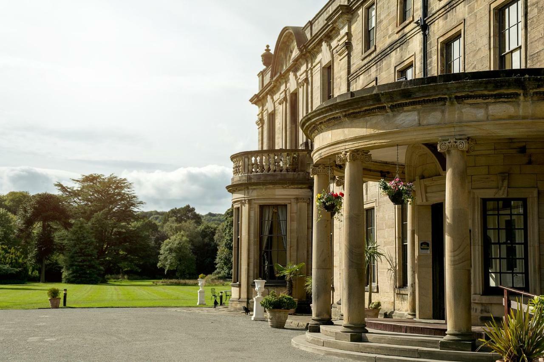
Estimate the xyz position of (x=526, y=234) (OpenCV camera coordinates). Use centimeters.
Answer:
(586, 124, 1400)

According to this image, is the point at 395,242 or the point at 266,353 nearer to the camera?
the point at 266,353

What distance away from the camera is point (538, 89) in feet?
36.0

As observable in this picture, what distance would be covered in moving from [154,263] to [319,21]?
57.2 metres

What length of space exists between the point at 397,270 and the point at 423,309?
2.11 metres

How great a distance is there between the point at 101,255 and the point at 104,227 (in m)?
3.10

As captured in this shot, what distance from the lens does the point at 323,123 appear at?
46.5 ft

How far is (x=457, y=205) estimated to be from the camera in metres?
11.4

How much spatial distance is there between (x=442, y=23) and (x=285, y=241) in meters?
11.0

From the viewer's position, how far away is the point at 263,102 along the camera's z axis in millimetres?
33844

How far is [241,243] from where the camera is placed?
2512 cm

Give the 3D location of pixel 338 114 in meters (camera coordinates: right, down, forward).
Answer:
(1.47, -1.47, 13.45)

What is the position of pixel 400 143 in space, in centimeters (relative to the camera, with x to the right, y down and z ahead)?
(260, -76, 1236)

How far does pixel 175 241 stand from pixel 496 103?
65800mm

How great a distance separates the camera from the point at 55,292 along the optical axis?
27578 millimetres

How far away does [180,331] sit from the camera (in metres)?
17.0

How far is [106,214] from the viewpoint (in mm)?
70875

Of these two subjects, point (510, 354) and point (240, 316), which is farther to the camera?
point (240, 316)

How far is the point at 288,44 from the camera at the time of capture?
28.7m

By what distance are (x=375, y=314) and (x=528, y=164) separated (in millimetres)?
6132

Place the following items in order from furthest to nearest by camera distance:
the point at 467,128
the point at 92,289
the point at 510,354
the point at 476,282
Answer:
the point at 92,289 > the point at 476,282 > the point at 467,128 > the point at 510,354

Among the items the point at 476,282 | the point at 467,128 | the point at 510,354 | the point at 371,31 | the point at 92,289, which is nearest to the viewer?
the point at 510,354
